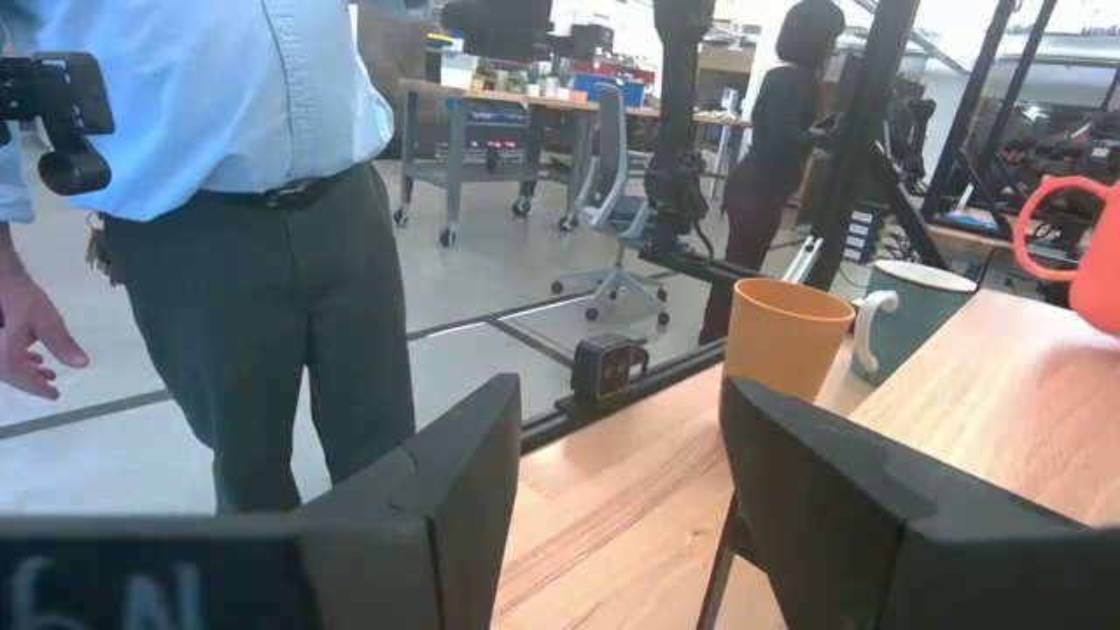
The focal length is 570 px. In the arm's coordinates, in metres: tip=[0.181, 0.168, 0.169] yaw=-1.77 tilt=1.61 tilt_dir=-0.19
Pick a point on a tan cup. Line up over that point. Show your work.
Tan cup: at (791, 322)
Going straight down, the gripper lands: below the picture
Gap right in the picture ≈ 0.153 m
Gap up in the picture ≈ 0.264 m
Picture right, in the arm's axes = (cos(yaw), sin(yaw)) = (cos(-1.77), sin(-1.77)) = (-0.198, -0.980)
Picture up, in the arm's axes = (-sin(yaw), cos(yaw)) = (0.980, -0.198)
Move = gap right × picture right + gap up × picture up = 0.153 × (-0.198, -0.980) + 0.264 × (0.980, -0.198) = (0.228, -0.202) m
Goal = tip + move = (0.181, 0.168) + (0.228, -0.202) = (0.409, -0.034) m
Distance to move = √(0.228² + (-0.202)²) = 0.305 m
Lined up already (within 0.02 m)? 0.305 ≥ 0.02, so no
